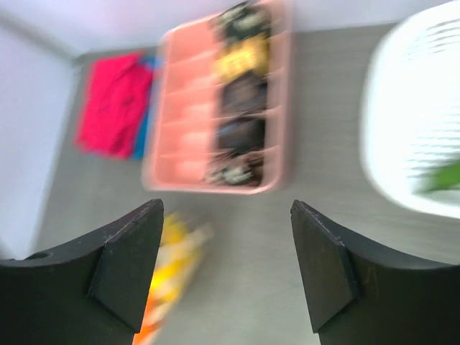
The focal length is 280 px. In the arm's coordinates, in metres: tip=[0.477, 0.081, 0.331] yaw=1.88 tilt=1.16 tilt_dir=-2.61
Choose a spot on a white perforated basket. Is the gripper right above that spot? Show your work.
White perforated basket: pixel (411, 96)
Spot straight below the gripper: (322, 227)
Offset right in the picture ≈ 0.135 m
Offset up in the picture ≈ 0.180 m
Picture right, in the arm's axes = (cos(yaw), sin(yaw)) = (cos(1.88), sin(1.88)) = (-0.304, 0.953)
Picture up, in the arm's axes = (-sin(yaw), cos(yaw)) = (-0.953, -0.304)
Move = offset right * picture right + offset up * picture up = 0.135 * (-0.304, 0.953) + 0.180 * (-0.953, -0.304) = (-0.213, 0.074) m
Target = tip + move = (0.477, 0.081) + (-0.213, 0.074) = (0.264, 0.155) m
Length of the move = sqrt((-0.213)^2 + 0.074^2) = 0.225 m
Lined up (within 0.02 m)? 0.225 >= 0.02, so no
